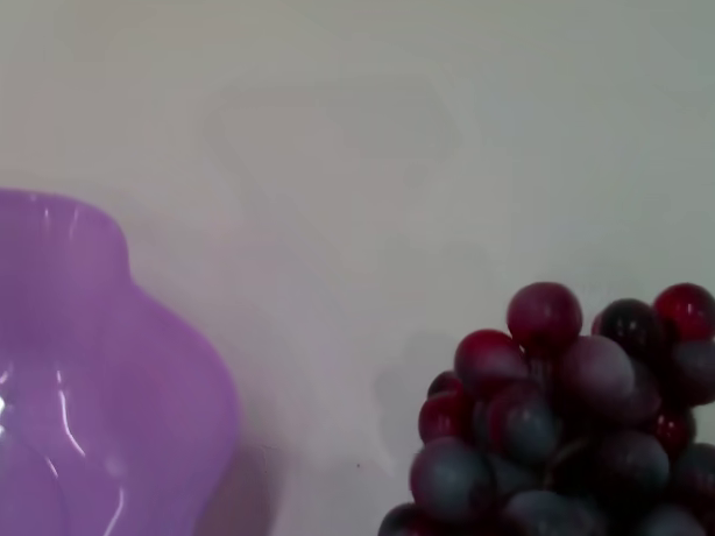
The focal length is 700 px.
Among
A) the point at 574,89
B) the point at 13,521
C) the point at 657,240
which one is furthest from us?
the point at 574,89

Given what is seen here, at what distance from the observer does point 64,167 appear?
30.9cm

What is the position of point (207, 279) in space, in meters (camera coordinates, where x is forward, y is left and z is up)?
(0.274, 0.058, -0.004)

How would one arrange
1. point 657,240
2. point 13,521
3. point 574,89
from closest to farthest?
point 13,521 → point 657,240 → point 574,89

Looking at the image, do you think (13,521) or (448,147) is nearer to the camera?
(13,521)

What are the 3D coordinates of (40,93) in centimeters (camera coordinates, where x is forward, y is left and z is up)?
(33.4, 14.8, 8.1)

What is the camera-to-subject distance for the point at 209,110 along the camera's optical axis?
321 mm

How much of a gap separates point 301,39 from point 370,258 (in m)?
0.129

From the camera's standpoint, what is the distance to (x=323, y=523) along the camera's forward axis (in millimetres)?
221

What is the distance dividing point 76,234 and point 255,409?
0.270ft

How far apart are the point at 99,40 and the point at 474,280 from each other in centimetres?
22.3

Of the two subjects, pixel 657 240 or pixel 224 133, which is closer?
pixel 657 240

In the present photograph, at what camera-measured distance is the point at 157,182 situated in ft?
0.987

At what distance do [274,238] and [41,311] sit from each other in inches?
3.48

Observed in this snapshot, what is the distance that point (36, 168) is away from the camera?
31.0 centimetres

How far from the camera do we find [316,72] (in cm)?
32.7

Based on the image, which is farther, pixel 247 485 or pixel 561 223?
pixel 561 223

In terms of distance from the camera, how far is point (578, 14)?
332mm

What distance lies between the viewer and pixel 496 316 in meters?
0.255

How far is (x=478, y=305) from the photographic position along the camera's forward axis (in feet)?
0.847

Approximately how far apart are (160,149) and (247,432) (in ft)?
0.453

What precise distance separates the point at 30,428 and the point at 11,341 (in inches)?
1.19

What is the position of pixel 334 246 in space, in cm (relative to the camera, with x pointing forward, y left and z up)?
(27.7, 0.9, 0.9)
